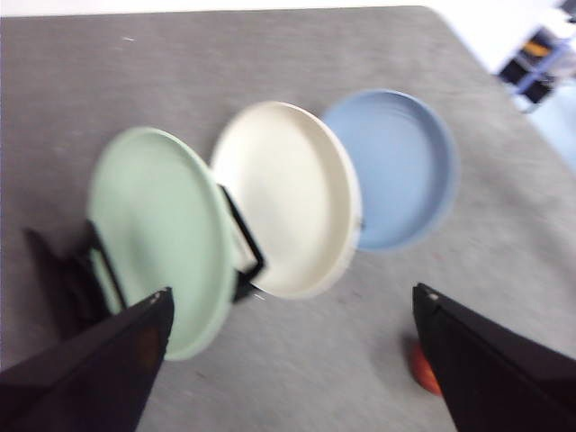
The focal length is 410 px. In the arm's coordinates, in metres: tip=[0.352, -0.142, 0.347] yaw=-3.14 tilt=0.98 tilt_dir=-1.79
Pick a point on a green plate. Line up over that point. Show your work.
Green plate: pixel (158, 211)
Going straight down, the gripper lands at: (187, 427)
Error right in the image ≈ -0.062 m
Error up in the image ≈ 0.172 m
Image right, in the arm's axes = (cos(yaw), sin(yaw)) = (cos(-3.14), sin(-3.14)) = (-1.000, -0.002)
Image up, in the arm's axes = (-sin(yaw), cos(yaw)) = (0.002, -1.000)
Move = error right * image right + error up * image up = -0.062 * (-1.000, -0.002) + 0.172 * (0.002, -1.000) = (0.062, -0.172) m
New position = tip + move = (0.352, -0.142) + (0.062, -0.172) = (0.414, -0.314) m
Length of the move = sqrt(0.062^2 + (-0.172)^2) = 0.183 m
Lined up already (within 0.02 m)? 0.183 >= 0.02, so no
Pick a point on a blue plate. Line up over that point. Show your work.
Blue plate: pixel (399, 144)
Going straight down, the gripper lands at: (187, 427)
Error right in the image ≈ 0.201 m
Error up in the image ≈ 0.308 m
Image right, in the arm's axes = (cos(yaw), sin(yaw)) = (cos(-3.14), sin(-3.14)) = (-1.000, -0.002)
Image up, in the arm's axes = (-sin(yaw), cos(yaw)) = (0.002, -1.000)
Move = error right * image right + error up * image up = 0.201 * (-1.000, -0.002) + 0.308 * (0.002, -1.000) = (-0.200, -0.308) m
New position = tip + move = (0.352, -0.142) + (-0.200, -0.308) = (0.152, -0.450) m
Length of the move = sqrt((-0.200)^2 + (-0.308)^2) = 0.367 m
Lined up already (within 0.02 m)? 0.367 >= 0.02, so no
